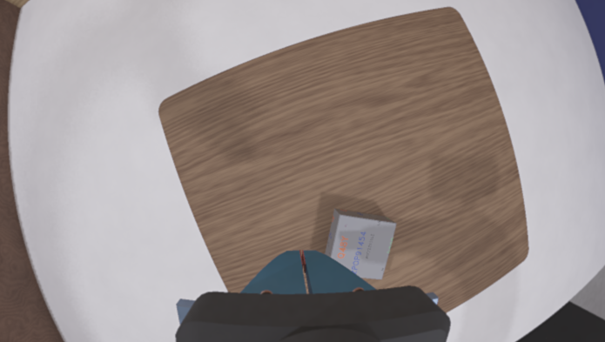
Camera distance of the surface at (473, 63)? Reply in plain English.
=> Looking through the camera, the surface at (473, 63) is about 28 cm away.
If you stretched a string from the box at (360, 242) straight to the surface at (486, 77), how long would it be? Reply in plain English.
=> In the real scene, the box at (360, 242) and the surface at (486, 77) are separated by 28 cm, point to point.
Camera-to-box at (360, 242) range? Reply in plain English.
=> From where the picture was taken, the box at (360, 242) is about 25 cm away.
